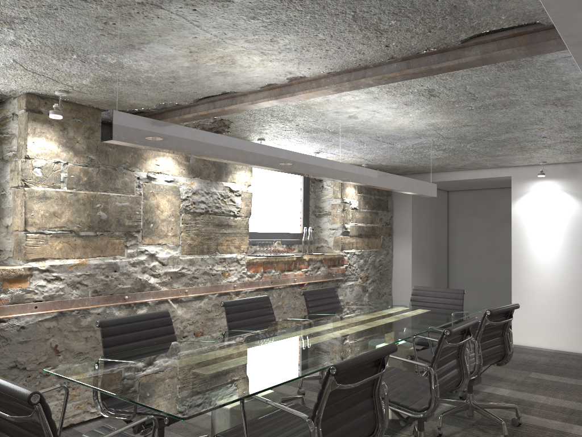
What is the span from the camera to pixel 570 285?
572 centimetres

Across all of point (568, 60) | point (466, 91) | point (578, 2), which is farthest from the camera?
point (466, 91)

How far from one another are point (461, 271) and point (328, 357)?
6008 millimetres

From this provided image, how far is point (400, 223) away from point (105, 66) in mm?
5121

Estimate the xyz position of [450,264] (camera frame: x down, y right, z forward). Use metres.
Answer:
(0.72, 2.52, 7.96)

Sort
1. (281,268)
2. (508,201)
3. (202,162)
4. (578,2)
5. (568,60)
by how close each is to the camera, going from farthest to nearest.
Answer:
(508,201)
(281,268)
(202,162)
(568,60)
(578,2)

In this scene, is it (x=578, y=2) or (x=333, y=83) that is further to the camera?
(x=333, y=83)

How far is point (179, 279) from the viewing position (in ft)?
13.3

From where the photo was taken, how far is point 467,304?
25.5 ft

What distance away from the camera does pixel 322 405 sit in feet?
5.85

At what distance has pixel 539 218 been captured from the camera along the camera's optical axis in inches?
234

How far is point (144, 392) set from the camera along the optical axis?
5.97 ft

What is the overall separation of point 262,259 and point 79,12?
3126mm

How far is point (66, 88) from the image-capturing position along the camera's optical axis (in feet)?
9.94

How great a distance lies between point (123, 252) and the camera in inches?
143

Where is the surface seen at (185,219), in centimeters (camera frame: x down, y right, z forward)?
(1, -86, 409)

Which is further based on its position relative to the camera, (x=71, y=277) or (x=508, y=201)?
(x=508, y=201)

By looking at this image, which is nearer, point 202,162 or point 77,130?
point 77,130

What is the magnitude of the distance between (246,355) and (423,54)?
1.65 metres

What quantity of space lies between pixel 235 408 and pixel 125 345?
28.9 inches

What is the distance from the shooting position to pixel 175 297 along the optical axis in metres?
3.94

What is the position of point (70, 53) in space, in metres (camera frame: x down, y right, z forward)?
(-0.80, -1.06, 2.44)

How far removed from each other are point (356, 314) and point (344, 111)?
4.80ft
